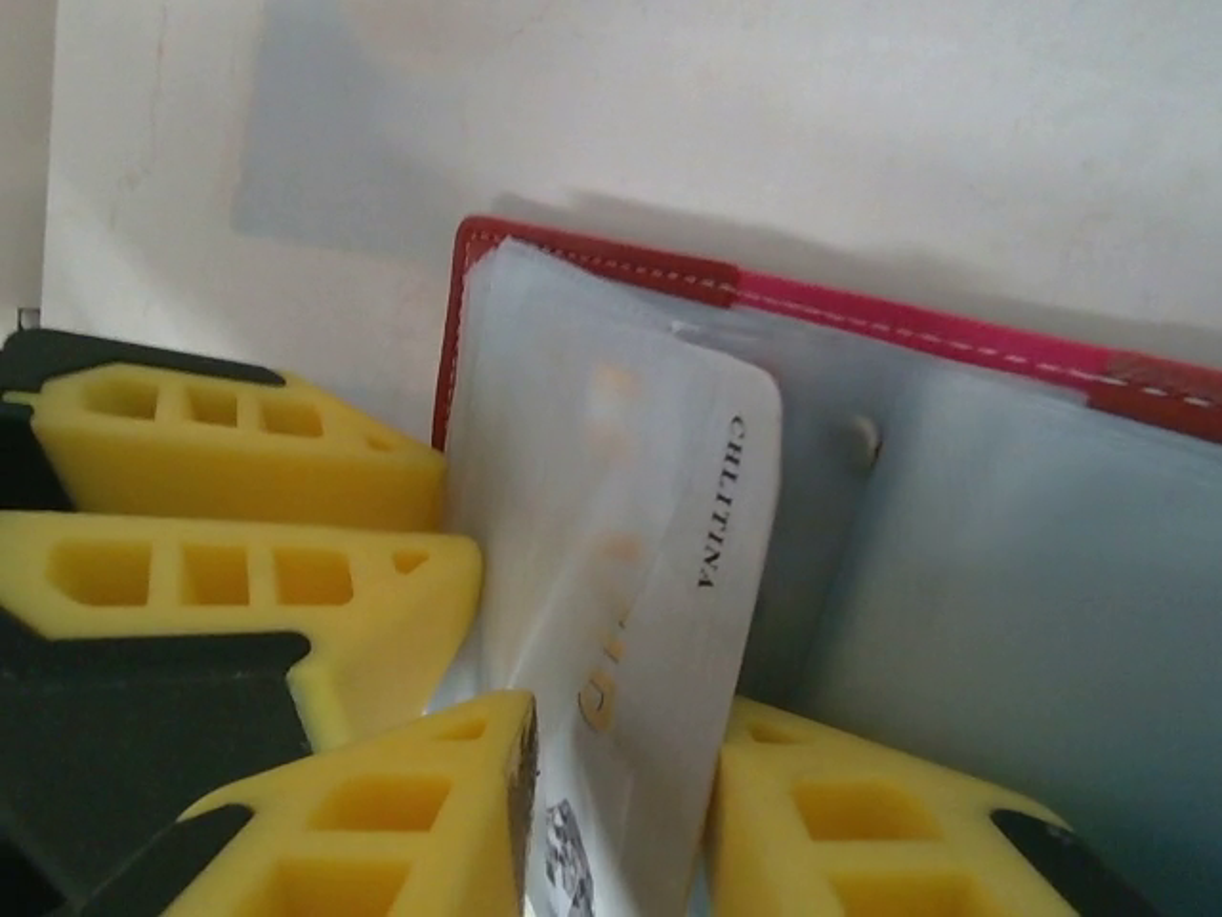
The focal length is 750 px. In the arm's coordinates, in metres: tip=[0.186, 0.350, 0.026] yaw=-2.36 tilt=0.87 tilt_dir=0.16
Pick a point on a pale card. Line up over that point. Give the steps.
Pale card: at (669, 554)
Spot straight below the gripper: (618, 726)
Gap right in the picture ≈ 0.012 m
Gap up in the picture ≈ 0.023 m
Picture right, in the arm's axes = (cos(yaw), sin(yaw)) = (cos(-2.36), sin(-2.36)) = (-0.710, -0.704)
Picture up, in the arm's axes = (-sin(yaw), cos(yaw)) = (0.704, -0.710)
Move = gap right × picture right + gap up × picture up = 0.012 × (-0.710, -0.704) + 0.023 × (0.704, -0.710) = (0.008, -0.025) m
Goal = tip + move = (0.186, 0.350) + (0.008, -0.025) = (0.194, 0.325) m
Distance to move = √(0.008² + (-0.025)²) = 0.026 m
Lined up already (within 0.02 m)? 0.026 ≥ 0.02, so no
